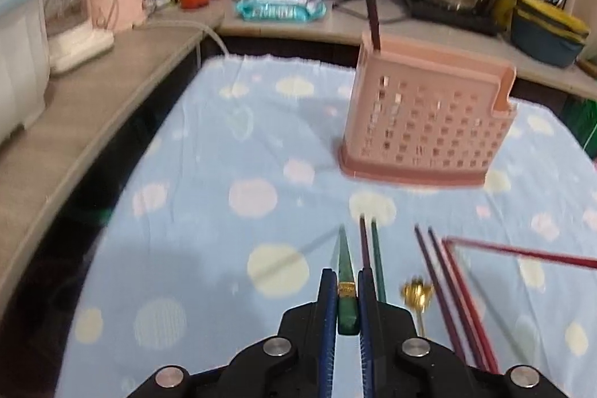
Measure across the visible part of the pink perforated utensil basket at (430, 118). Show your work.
Physical span: about 15.8 cm
Opposite edges: (416, 184), (445, 47)
Span in the image = sqrt((445 - 416)^2 + (184 - 47)^2) = 140 px
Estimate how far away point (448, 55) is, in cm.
36.3
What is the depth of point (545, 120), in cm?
60.2
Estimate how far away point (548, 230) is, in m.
0.37
